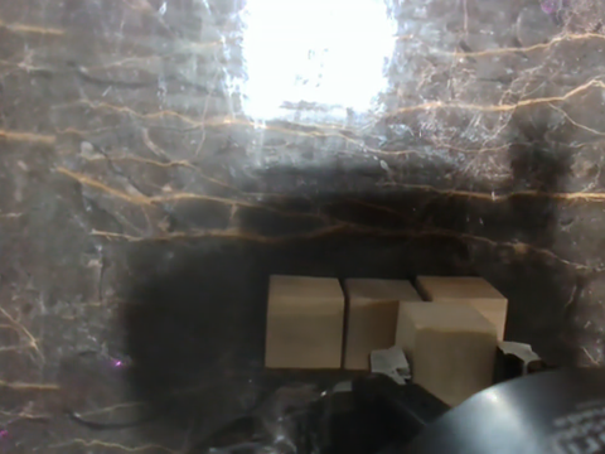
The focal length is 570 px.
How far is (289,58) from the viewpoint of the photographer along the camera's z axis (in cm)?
23.2

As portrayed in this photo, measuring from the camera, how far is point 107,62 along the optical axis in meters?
0.23

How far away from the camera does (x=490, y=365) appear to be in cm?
18.0

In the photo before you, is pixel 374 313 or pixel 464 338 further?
pixel 374 313

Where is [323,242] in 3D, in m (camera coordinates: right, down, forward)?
(0.009, 0.007, 0.246)

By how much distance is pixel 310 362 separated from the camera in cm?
22.5

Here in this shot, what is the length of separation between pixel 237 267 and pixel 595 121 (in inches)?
6.55

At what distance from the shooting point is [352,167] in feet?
0.79

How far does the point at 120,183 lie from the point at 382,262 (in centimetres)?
11.4

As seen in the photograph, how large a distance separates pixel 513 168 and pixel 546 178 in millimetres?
16

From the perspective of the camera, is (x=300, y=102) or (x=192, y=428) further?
(x=192, y=428)

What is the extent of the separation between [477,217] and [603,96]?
0.07m

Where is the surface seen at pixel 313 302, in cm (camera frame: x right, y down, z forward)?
(0.4, 2.9, 22.2)

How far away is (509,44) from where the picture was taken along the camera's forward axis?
9.11 inches

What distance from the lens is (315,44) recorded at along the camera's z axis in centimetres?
23.1

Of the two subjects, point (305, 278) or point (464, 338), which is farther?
point (305, 278)

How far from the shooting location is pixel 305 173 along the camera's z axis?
0.789ft

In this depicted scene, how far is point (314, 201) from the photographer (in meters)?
0.24

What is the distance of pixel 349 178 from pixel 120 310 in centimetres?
11.3

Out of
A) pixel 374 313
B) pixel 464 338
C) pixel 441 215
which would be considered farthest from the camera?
pixel 441 215

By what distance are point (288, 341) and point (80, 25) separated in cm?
14.5

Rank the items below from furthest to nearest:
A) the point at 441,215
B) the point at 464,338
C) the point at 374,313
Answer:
the point at 441,215
the point at 374,313
the point at 464,338

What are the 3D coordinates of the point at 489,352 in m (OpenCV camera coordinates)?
(0.060, 0.040, 0.180)
